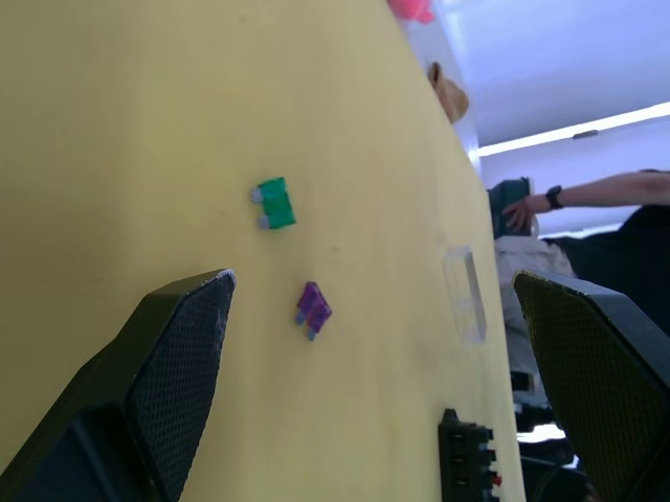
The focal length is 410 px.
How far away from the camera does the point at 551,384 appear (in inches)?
3.34

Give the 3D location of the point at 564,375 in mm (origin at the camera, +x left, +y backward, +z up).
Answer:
(-45, -79, -25)

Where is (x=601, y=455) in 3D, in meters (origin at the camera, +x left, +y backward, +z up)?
(-0.045, -0.068, -0.035)

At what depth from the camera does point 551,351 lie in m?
0.085

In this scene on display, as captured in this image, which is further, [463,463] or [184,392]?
[463,463]

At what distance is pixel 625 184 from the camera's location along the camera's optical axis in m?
0.998

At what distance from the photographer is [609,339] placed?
0.219 ft

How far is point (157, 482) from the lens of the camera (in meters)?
0.063

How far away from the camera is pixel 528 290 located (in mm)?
98

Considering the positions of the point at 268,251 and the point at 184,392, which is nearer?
the point at 184,392

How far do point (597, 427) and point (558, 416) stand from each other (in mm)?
14

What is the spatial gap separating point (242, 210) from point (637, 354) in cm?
12.3

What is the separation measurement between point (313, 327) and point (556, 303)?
4.25 inches

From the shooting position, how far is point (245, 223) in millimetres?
150

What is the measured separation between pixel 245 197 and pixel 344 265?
0.077 metres

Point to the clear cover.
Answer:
[463, 296]

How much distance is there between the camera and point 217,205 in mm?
139

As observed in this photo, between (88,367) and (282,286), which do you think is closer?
(88,367)
